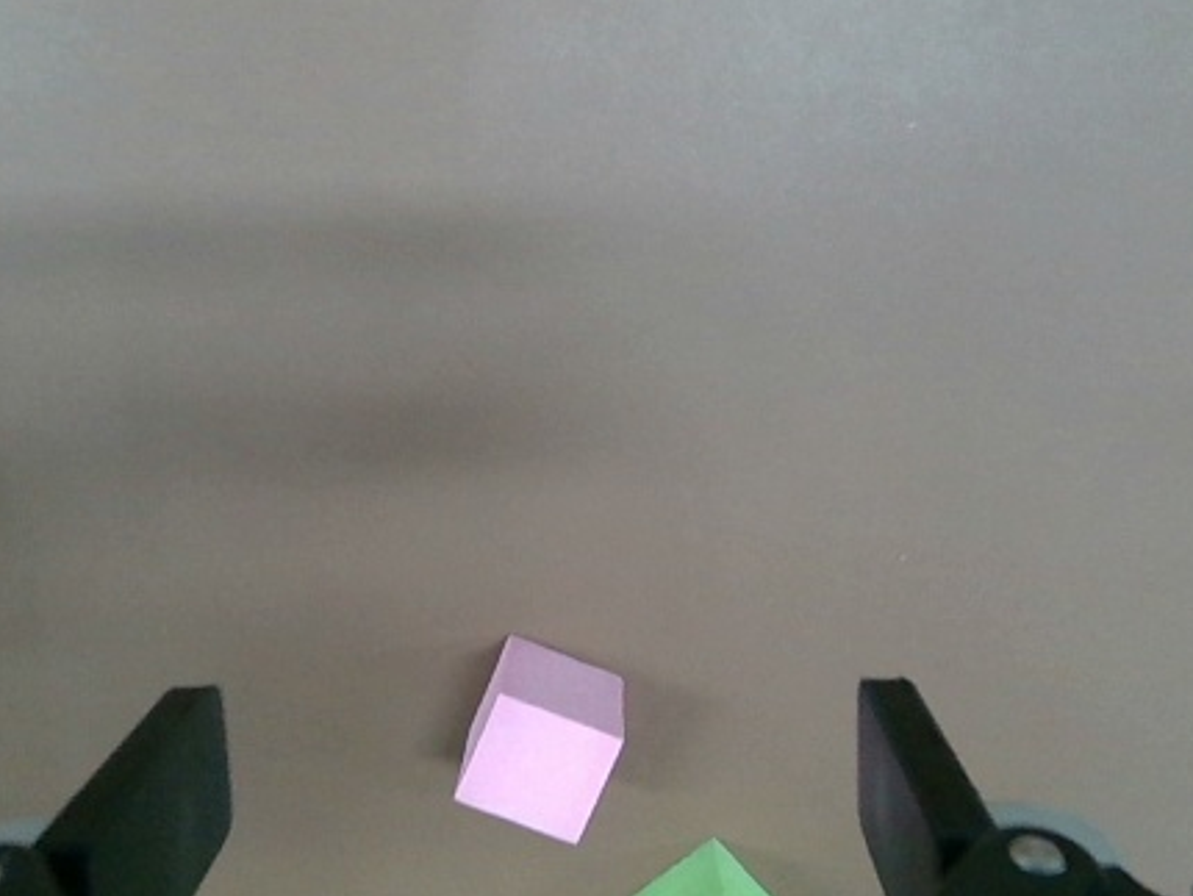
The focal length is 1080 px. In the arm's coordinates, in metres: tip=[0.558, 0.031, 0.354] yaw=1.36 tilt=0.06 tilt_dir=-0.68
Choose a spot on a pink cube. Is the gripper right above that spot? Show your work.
Pink cube: pixel (539, 744)
Where the gripper would land: (607, 301)
Gap right in the image ≈ -0.032 m
Gap up in the image ≈ -0.197 m
Image right, in the arm's axes = (cos(yaw), sin(yaw)) = (cos(1.36), sin(1.36)) = (0.209, 0.978)
Image up, in the arm's axes = (-sin(yaw), cos(yaw)) = (-0.978, 0.209)
Move = gap right × image right + gap up × image up = -0.032 × (0.209, 0.978) + (-0.197) × (-0.978, 0.209) = (0.186, -0.072) m
Goal = tip + move = (0.558, 0.031) + (0.186, -0.072) = (0.744, -0.041) m
Length of the move = √(0.186² + (-0.072)²) = 0.199 m
Lined up (within 0.02 m)? 0.199 ≥ 0.02, so no
